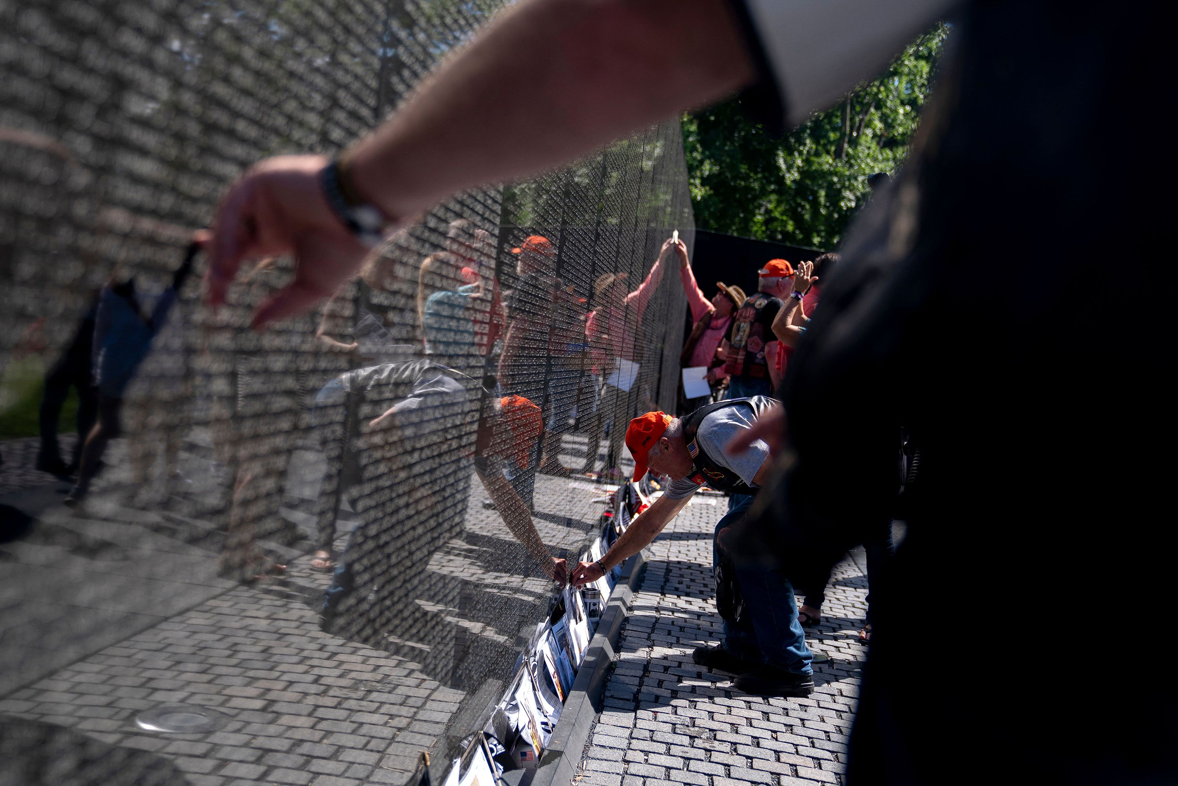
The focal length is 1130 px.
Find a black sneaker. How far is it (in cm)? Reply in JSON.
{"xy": [775, 682], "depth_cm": 382.5}
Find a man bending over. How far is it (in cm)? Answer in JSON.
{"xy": [761, 589], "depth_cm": 379.7}
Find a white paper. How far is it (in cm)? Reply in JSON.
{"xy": [576, 622], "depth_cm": 377.2}
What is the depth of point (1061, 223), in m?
1.42
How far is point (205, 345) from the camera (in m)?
1.65
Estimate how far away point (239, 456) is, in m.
1.71
